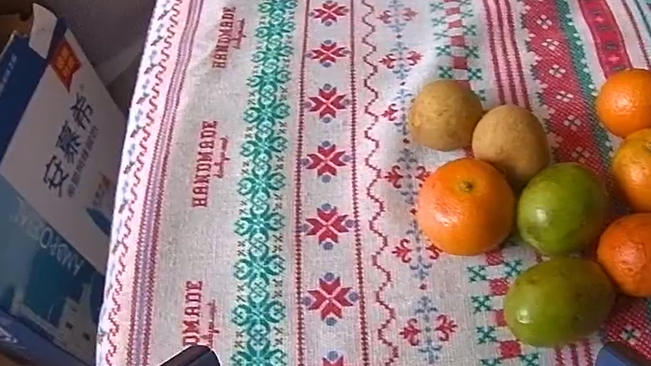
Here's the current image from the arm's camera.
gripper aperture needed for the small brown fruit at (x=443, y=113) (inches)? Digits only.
0.9
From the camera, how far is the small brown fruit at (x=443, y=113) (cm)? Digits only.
21.4
